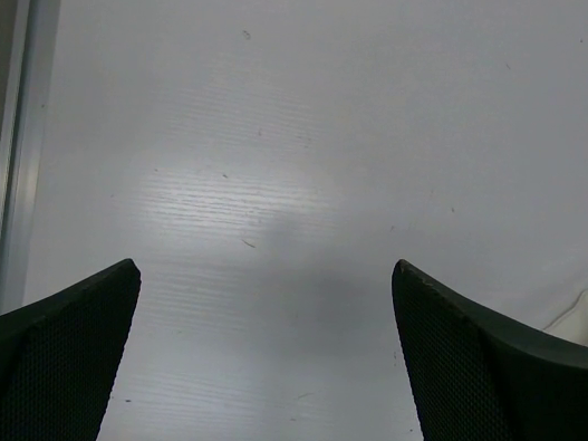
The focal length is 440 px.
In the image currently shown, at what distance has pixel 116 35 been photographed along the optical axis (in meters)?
0.34

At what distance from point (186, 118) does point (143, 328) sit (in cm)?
17.0

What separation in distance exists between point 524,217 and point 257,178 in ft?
0.71

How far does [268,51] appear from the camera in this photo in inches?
13.78

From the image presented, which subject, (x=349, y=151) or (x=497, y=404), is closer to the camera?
(x=497, y=404)

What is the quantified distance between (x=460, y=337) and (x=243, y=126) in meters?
0.28

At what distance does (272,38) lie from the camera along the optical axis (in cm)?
35.0

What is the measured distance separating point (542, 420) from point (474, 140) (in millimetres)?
326

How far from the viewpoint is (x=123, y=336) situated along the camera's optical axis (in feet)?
0.44

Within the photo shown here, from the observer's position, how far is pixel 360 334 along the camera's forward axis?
350 millimetres

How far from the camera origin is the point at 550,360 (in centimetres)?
6.8

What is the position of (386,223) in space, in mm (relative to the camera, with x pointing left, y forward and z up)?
(-73, 352, -3)

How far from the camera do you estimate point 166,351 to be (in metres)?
0.34

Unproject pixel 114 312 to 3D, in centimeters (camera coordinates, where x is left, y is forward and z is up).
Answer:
(5.2, 12.5, -2.6)

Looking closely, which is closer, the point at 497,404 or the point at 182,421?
the point at 497,404

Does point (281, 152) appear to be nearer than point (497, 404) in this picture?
No

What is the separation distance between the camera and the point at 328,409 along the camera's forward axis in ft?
1.14

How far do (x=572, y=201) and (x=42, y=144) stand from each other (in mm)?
430

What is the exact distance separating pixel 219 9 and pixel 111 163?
0.15 m

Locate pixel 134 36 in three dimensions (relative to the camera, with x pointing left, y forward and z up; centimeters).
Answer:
(12.9, 34.6, 14.8)

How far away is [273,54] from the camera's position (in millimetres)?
350
